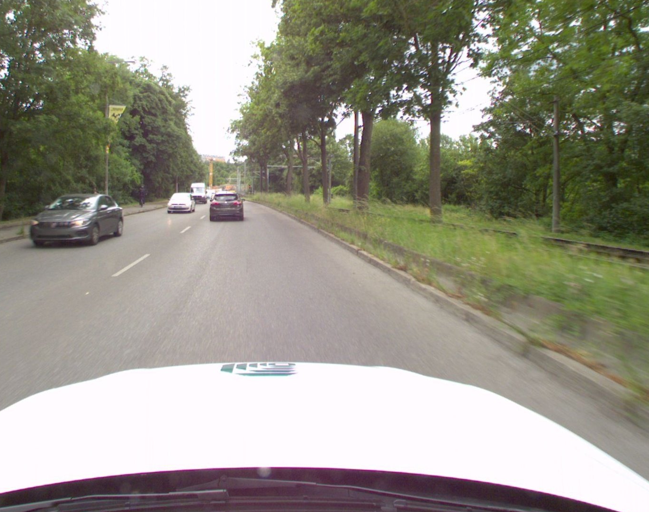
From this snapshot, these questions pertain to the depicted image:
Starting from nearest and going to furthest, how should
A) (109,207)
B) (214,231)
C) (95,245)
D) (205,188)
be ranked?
(95,245), (109,207), (214,231), (205,188)

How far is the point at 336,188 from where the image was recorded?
77.0 meters

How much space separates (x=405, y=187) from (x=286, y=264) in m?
40.9

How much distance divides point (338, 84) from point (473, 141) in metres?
28.8

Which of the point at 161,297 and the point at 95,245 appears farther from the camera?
the point at 95,245

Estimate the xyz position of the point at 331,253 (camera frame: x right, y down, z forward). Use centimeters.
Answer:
(9, -7, 1106)

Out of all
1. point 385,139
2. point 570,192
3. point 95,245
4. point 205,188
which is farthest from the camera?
point 205,188

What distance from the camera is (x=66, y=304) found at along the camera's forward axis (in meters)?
5.93

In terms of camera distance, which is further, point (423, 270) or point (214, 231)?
point (214, 231)

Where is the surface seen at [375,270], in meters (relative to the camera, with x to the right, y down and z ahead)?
(0.88, 0.24, 8.98)

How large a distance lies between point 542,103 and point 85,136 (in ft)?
89.0

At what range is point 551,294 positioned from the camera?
17.7 feet

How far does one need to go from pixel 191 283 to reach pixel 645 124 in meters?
21.8

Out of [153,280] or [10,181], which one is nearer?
[153,280]

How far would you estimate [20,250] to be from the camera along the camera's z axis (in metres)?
11.0

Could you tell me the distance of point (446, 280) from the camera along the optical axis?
23.2 feet

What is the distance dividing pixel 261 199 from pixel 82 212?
142 ft

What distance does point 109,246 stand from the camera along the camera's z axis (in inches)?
469

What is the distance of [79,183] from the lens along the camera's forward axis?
27.3 meters

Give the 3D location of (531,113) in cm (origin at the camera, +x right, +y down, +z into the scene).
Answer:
(1249, -879, 2975)

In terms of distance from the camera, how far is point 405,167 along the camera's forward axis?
50.5 meters

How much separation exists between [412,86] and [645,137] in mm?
14274

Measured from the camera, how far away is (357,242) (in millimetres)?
11584
